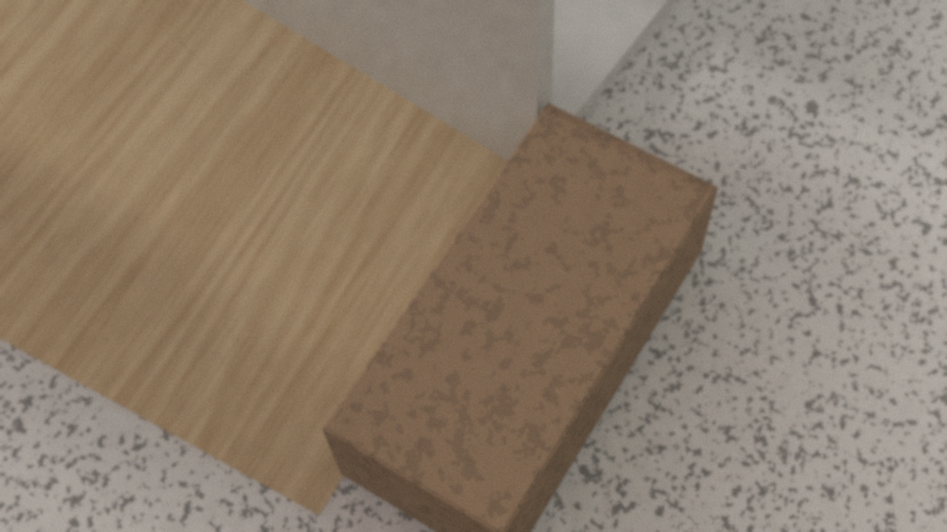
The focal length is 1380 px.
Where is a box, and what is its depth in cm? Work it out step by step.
Pixel: (522, 330)
Endpoints: (406, 514), (631, 143)
Span in pixels = √((631 - 406)² + (514 - 143)²) = 434 px
Physical span ≈ 10.6 cm
Distance from the camera = focal length · physical span / span in pixels = 1380 · 10.6 / 434 = 33.7 cm
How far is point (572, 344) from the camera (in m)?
0.316
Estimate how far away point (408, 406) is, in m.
0.311
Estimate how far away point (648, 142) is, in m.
0.382
